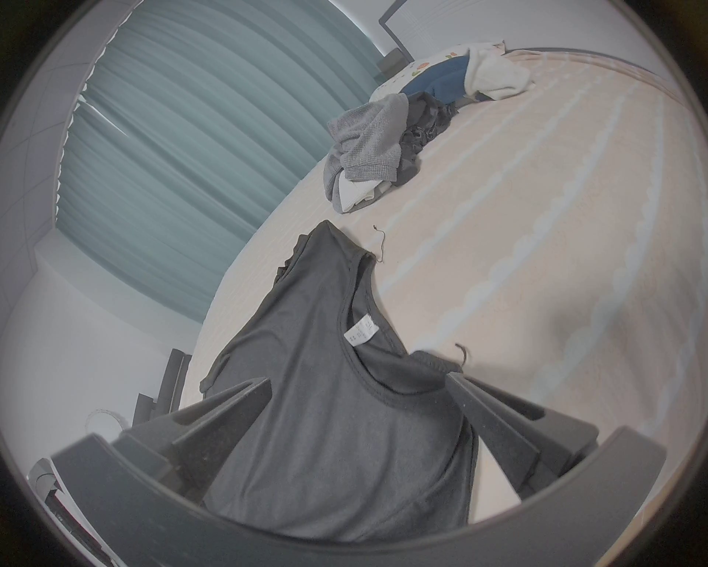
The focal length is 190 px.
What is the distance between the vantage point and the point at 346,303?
0.213 meters

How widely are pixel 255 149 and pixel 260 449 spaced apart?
1.604 metres

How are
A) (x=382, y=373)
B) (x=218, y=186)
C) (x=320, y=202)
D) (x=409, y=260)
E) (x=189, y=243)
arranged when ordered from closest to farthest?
1. (x=382, y=373)
2. (x=409, y=260)
3. (x=320, y=202)
4. (x=218, y=186)
5. (x=189, y=243)

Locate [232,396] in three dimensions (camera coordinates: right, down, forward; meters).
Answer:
(-0.051, 0.047, 0.065)

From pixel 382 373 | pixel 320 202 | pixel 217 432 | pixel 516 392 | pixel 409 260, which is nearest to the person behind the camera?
pixel 217 432

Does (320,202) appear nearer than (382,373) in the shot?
No

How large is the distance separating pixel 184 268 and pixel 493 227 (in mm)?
2323

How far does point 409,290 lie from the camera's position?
17.9 cm

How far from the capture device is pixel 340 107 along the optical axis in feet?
3.481

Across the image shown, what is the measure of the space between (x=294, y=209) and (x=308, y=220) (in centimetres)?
27.6

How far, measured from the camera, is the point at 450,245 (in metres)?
0.170

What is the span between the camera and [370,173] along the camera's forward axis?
26.0 centimetres

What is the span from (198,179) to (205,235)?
19.66 inches

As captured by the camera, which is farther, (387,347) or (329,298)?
(329,298)

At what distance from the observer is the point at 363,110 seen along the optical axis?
0.269 meters

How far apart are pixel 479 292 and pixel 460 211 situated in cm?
9.8

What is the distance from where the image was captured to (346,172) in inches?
11.25

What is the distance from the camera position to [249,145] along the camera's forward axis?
1.070 meters

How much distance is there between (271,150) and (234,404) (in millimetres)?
1575

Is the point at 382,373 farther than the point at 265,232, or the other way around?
the point at 265,232

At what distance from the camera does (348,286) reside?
0.224 meters

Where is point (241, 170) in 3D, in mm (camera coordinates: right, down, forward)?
(-835, -844, 1170)

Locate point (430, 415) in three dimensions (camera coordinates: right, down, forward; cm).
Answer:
(5.2, 8.9, 10.8)
